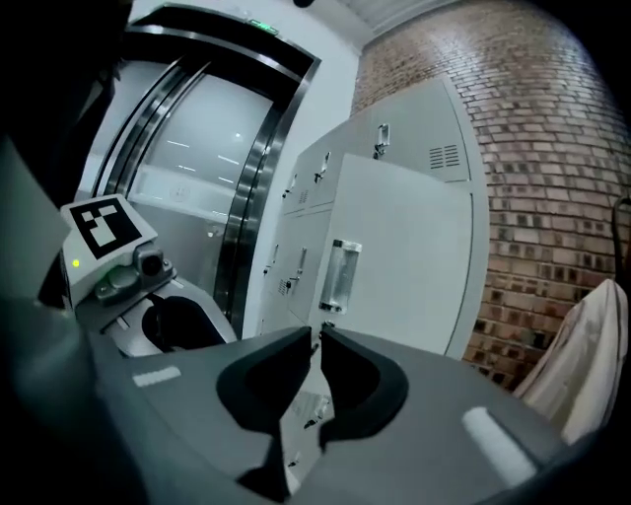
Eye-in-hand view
Question: Report the point-to-point distance between the surface at (398,149) and the surface at (191,250). Measure in centimeters. Roughly is fine. Answer in a sentence.
Answer: The 3D distance between the surface at (398,149) and the surface at (191,250) comes to 116 centimetres.

Question: From this vantage point, how far off is the surface at (237,202)? Measure in centimeters. Roughly is fine. Answer in a sentence.
Answer: In camera coordinates, the surface at (237,202) has a depth of 92 centimetres.

Question: How much further from the lens than the surface at (398,149) is the surface at (266,184)? Measure in centimeters. Roughly is fine. Answer in a sentence.
Answer: Relative to the camera, the surface at (266,184) is deeper than the surface at (398,149) by 49 centimetres.

